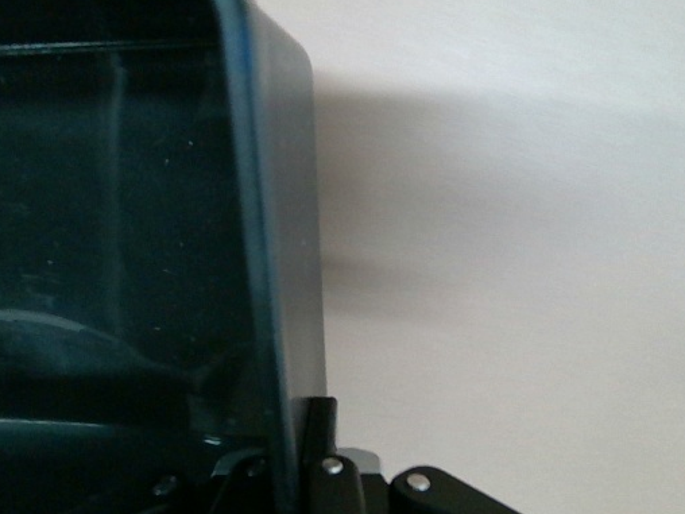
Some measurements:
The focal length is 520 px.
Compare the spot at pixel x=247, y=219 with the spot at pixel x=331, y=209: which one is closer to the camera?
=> the spot at pixel x=247, y=219
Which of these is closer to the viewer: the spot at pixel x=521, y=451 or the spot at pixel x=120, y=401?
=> the spot at pixel x=120, y=401
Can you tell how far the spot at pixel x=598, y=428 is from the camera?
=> around 299mm
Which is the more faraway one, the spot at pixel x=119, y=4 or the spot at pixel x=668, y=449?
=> the spot at pixel x=668, y=449
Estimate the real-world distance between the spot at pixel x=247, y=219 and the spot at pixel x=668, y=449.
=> around 312mm
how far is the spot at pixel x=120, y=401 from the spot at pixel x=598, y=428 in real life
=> around 260mm
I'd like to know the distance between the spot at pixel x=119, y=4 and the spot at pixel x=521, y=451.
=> around 299mm
